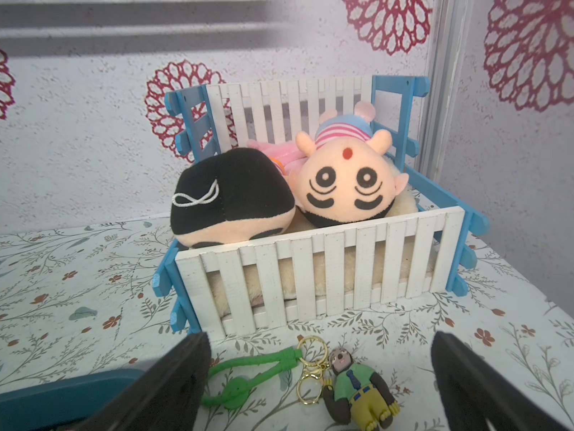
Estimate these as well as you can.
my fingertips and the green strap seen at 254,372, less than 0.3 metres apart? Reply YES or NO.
YES.
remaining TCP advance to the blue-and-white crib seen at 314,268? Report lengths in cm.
12.5
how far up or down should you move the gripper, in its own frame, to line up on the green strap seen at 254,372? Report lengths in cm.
down by 13.2
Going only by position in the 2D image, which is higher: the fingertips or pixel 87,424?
The fingertips.
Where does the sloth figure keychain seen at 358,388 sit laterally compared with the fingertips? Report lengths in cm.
right by 2.9
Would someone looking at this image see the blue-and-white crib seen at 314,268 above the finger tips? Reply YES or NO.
YES.
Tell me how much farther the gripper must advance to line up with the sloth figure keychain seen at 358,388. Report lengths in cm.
4.7
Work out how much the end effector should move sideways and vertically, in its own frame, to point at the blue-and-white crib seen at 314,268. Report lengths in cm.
left by 0.6, down by 6.5
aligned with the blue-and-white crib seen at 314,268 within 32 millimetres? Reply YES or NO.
NO.
